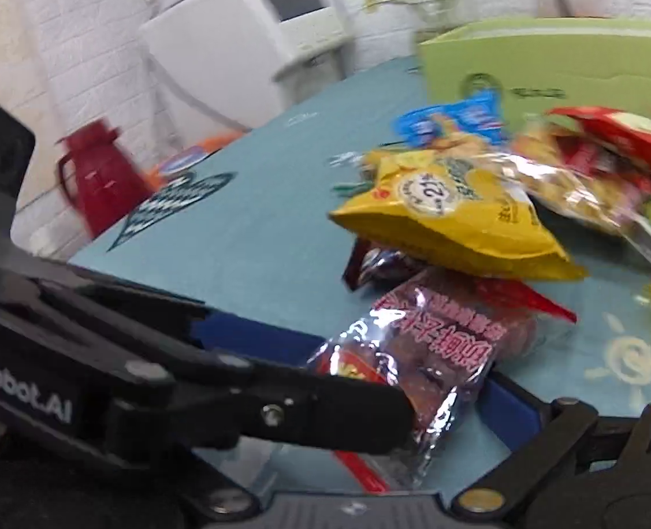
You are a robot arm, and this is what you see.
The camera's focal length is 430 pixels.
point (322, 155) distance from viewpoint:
17 inches
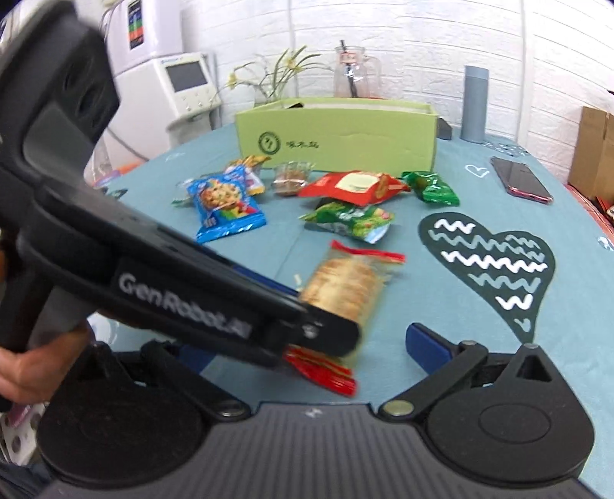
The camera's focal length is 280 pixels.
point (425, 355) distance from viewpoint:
5 inches
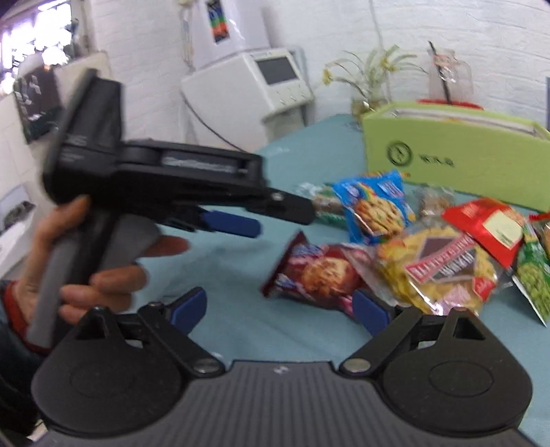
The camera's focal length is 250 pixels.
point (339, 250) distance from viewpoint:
8 inches
